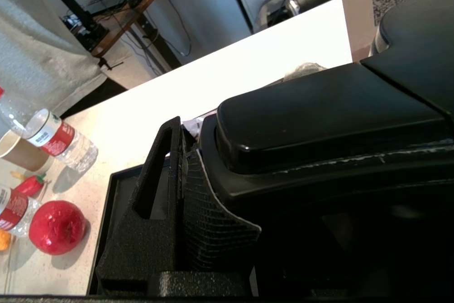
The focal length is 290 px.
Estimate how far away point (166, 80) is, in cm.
57.4
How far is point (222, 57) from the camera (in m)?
0.52
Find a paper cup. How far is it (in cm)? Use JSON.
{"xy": [15, 150], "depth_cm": 57.6}
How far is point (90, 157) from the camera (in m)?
0.55
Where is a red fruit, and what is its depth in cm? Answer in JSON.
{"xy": [57, 229], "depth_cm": 41.5}
